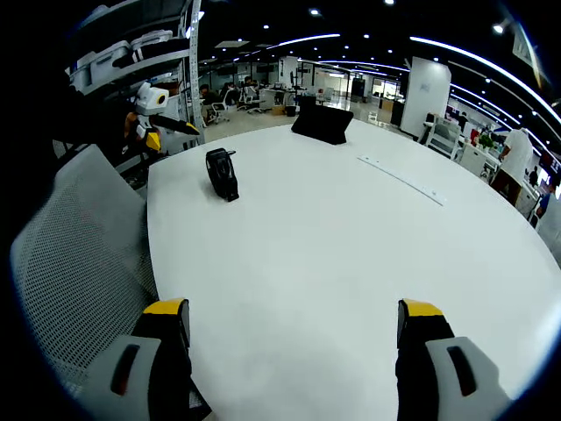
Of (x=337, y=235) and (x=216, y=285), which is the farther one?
(x=337, y=235)

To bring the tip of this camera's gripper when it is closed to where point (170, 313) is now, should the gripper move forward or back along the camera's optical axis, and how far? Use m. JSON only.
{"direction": "back", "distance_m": 0.049}

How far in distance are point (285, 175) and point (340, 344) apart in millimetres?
357

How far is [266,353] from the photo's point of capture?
15.3 centimetres

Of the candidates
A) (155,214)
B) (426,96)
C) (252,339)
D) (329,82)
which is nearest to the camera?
(252,339)

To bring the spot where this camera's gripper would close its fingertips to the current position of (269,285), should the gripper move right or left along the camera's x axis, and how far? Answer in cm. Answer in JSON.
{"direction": "left", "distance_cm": 2.6}

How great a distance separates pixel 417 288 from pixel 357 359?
136 millimetres

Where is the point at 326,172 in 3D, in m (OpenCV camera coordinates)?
(0.096, -0.107, 0.446)

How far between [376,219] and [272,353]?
27.6 centimetres

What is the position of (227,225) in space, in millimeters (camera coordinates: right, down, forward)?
(-100, 17, 297)

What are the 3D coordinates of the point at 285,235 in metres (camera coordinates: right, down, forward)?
(-0.004, 0.031, 0.284)

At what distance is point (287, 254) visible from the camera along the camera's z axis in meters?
0.256

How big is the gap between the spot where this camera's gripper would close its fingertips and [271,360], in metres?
0.091

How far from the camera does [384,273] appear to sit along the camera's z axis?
229 millimetres

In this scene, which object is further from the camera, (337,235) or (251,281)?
(337,235)

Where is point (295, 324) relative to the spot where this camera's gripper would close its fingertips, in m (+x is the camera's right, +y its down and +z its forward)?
(0.005, 0.058, 0.055)

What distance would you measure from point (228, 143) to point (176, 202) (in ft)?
1.167

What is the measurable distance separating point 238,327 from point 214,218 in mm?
195

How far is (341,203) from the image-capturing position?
1.151ft

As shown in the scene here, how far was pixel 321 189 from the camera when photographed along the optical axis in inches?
15.07

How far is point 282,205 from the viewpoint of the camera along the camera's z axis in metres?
0.340

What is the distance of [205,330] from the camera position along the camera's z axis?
166 mm

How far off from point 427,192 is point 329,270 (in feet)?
1.276

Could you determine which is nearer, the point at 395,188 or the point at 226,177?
the point at 226,177

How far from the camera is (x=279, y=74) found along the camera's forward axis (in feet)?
15.816

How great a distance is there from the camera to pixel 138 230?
0.288 m

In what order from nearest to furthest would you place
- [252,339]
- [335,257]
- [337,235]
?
[252,339], [335,257], [337,235]
